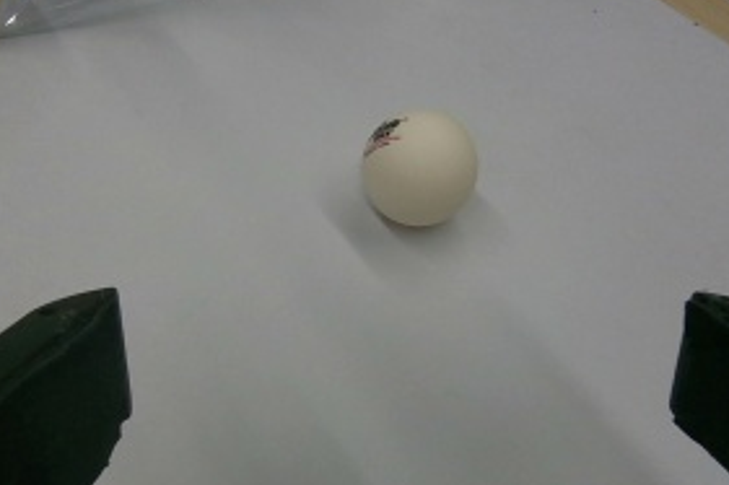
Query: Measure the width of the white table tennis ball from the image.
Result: Probably around 37 mm.
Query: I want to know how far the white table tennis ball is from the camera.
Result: 178 mm.
